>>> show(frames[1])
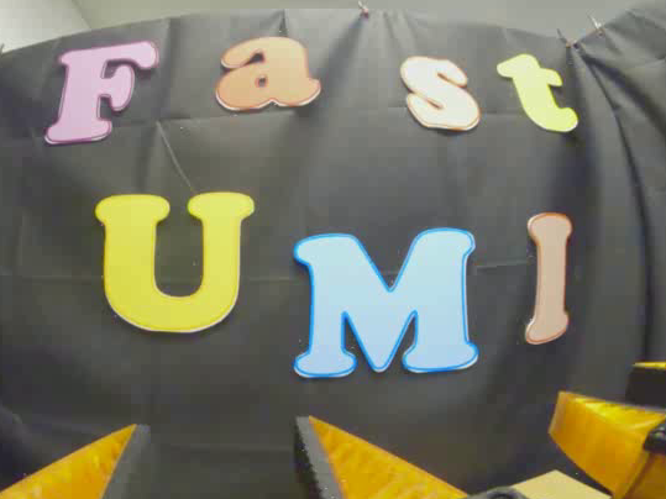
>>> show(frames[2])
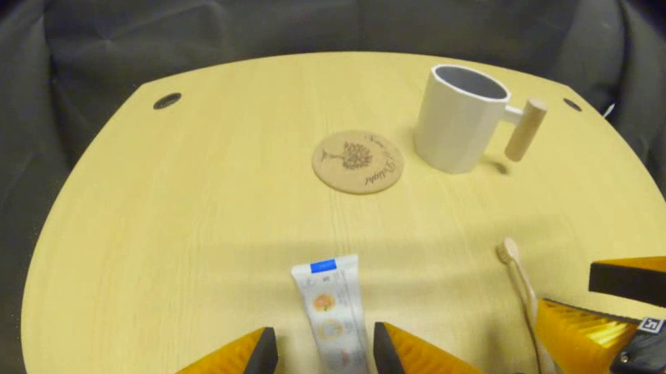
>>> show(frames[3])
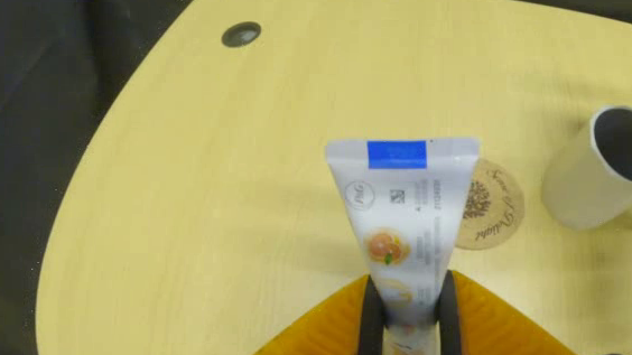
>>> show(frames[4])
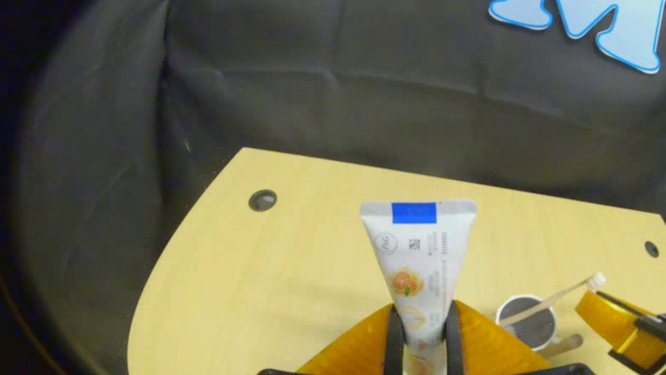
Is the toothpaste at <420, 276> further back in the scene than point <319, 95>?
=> No
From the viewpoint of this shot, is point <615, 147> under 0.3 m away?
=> No
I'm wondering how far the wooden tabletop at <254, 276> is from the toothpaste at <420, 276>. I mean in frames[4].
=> 0.393 m
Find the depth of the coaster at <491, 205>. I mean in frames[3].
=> 0.309 m
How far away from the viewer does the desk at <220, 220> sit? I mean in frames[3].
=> 0.340 m
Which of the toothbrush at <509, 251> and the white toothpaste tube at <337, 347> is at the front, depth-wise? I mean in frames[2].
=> The white toothpaste tube
